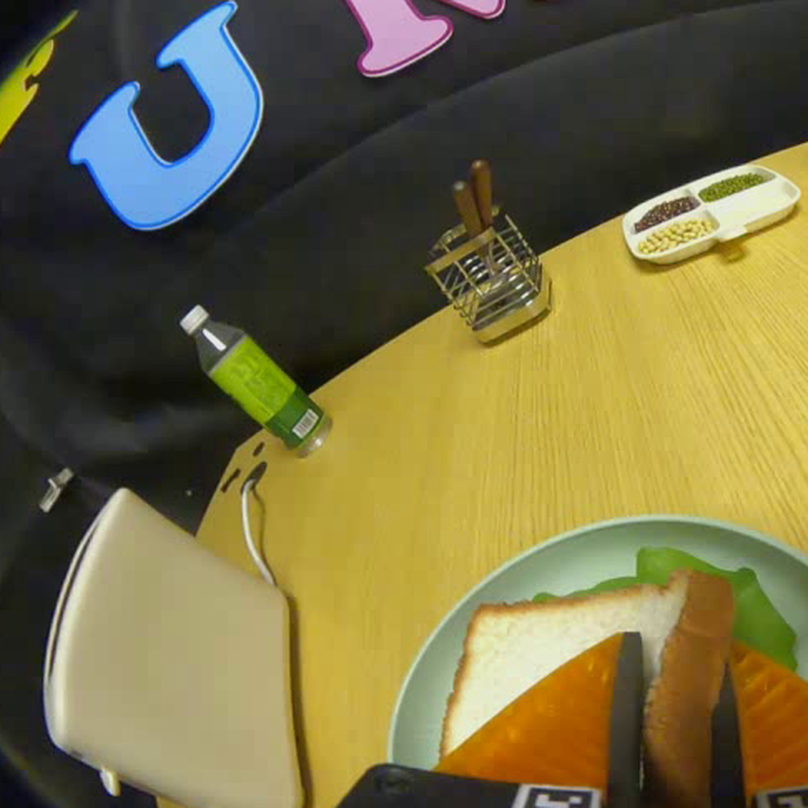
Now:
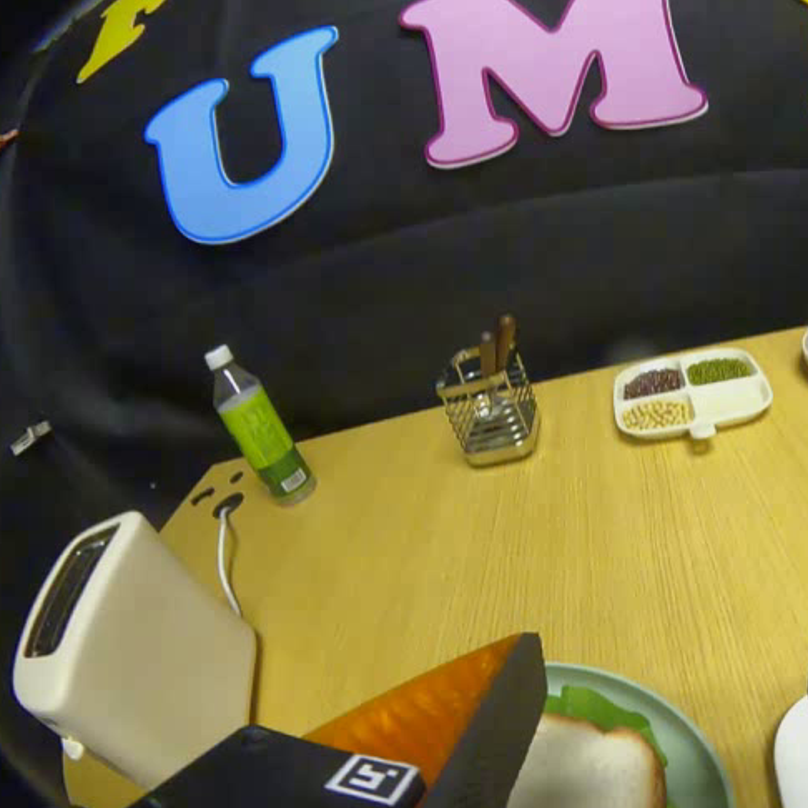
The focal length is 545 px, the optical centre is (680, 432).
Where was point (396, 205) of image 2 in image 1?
[343, 122]
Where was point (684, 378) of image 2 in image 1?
[697, 200]
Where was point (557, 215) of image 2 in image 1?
[513, 85]
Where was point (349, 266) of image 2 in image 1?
[312, 197]
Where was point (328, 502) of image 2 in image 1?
[345, 435]
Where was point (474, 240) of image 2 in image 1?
[433, 131]
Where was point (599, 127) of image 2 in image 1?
[536, 0]
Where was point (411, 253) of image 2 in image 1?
[371, 164]
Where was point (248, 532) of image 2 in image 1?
[274, 496]
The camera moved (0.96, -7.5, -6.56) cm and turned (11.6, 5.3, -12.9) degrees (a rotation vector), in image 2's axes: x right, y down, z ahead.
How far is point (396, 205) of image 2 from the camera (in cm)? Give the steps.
Same point in image 1: (343, 122)
Lens distortion: too large to triangulate
Depth ≈ 54.3 cm
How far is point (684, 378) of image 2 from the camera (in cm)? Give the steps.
Same point in image 1: (697, 200)
Lens distortion: too large to triangulate
Depth ≈ 56.0 cm
